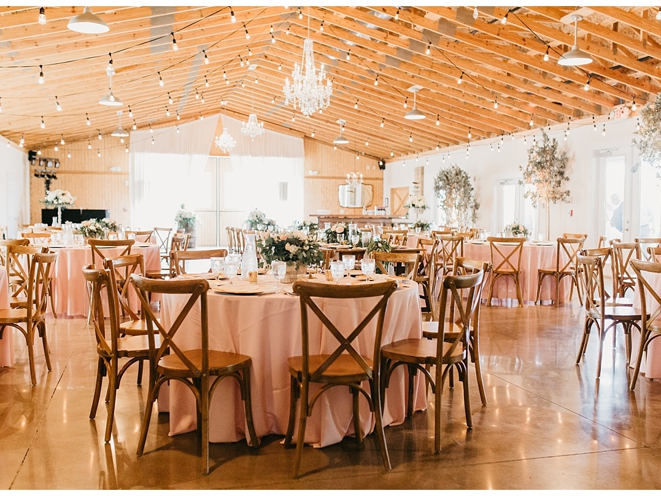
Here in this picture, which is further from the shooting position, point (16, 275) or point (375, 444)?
point (16, 275)

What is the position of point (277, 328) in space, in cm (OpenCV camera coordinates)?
(-28, 43, 329)

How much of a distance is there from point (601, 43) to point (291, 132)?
11873 mm

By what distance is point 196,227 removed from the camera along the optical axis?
19.2 metres

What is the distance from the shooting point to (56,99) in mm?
12484

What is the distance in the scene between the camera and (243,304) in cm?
328

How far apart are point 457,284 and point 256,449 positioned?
1.36 meters

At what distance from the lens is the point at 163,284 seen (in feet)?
9.58

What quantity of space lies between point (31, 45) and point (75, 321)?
414cm

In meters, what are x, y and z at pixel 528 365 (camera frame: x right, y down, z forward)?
(1.59, 0.95, 5.00)

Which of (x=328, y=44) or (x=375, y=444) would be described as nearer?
(x=375, y=444)

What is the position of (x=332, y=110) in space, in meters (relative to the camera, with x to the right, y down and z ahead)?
(0.05, -3.61, 16.30)

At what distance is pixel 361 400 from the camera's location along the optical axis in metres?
3.42

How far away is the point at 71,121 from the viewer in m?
15.4

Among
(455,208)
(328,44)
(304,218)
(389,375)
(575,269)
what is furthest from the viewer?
(304,218)

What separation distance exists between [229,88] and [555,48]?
29.7 ft

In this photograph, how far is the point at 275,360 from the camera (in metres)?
3.30

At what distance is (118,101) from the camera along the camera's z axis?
9.60 metres

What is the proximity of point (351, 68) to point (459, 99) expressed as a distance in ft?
7.60

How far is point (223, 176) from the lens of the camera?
2004 cm

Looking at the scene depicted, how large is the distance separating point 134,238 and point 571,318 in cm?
681

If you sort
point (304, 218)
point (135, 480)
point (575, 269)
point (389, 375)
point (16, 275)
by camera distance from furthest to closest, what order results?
point (304, 218), point (575, 269), point (16, 275), point (389, 375), point (135, 480)

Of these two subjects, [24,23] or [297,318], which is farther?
[24,23]
